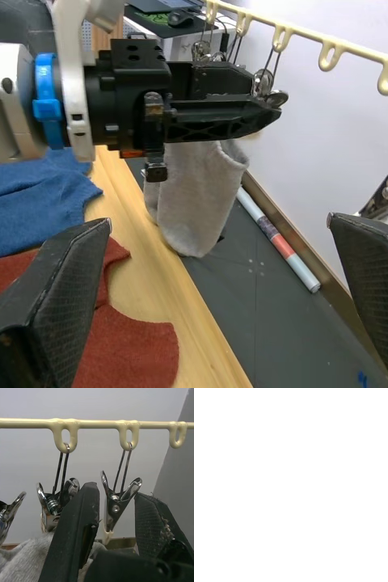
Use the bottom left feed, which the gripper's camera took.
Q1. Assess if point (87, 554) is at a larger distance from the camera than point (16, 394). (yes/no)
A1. no

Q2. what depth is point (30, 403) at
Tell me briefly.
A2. The range from the camera to point (30, 403) is 516 millimetres.

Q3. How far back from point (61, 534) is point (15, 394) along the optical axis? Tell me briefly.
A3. The depth gap between point (61, 534) and the farther point (15, 394) is 436 millimetres.

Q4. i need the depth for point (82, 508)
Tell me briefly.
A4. Measured from the camera, point (82, 508) is 72 millimetres away.

